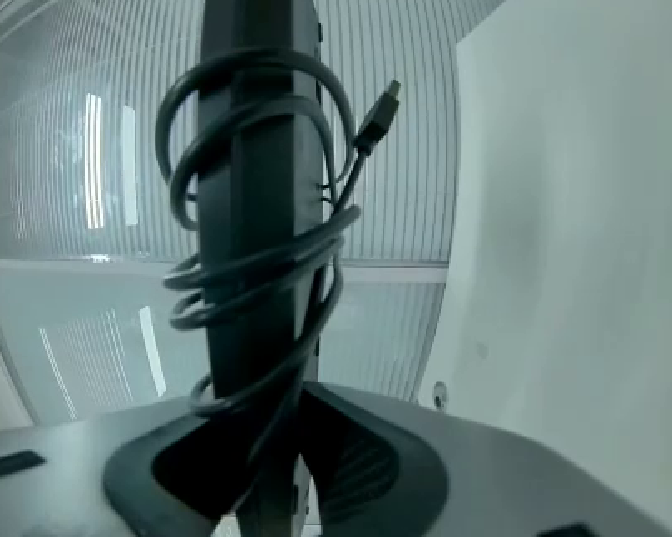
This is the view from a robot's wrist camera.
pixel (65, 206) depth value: 39 cm
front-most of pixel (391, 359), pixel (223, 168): pixel (223, 168)
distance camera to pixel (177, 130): 39 cm
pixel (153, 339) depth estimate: 50 cm
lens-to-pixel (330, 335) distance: 54 cm
